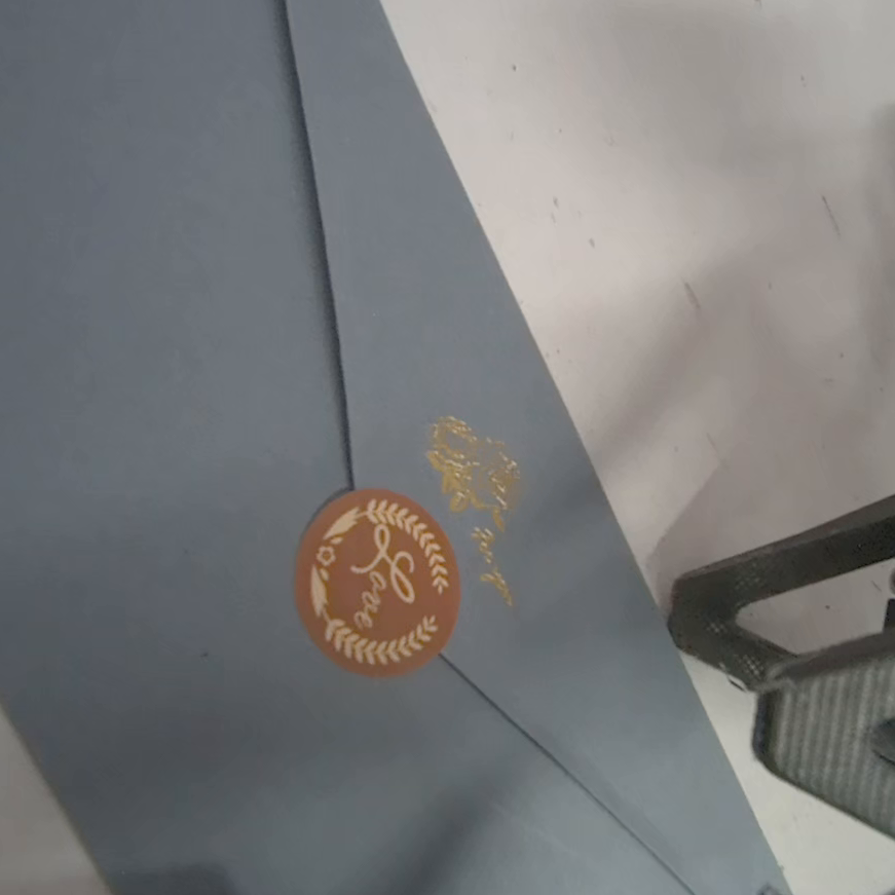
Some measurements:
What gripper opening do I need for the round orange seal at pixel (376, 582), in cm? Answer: 3.1 cm.
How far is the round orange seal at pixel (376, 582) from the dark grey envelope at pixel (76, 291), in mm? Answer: 63 mm.
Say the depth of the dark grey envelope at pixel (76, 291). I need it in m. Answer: 0.104 m.
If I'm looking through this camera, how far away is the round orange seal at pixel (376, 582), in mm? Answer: 123 mm.
